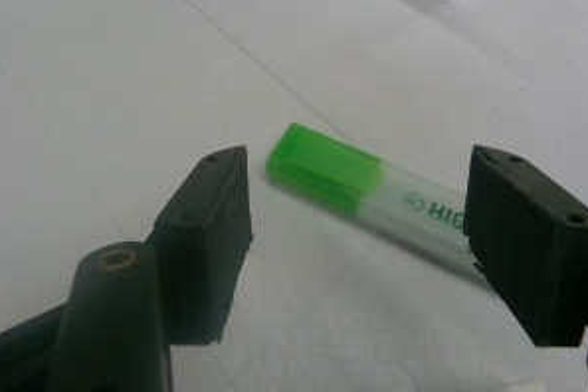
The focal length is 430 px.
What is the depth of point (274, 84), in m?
0.200
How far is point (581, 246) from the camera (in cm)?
6.7
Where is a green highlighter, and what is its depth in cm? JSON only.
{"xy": [394, 200], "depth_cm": 15.5}
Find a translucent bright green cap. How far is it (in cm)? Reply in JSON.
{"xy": [315, 165], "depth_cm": 16.2}
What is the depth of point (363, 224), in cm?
16.4
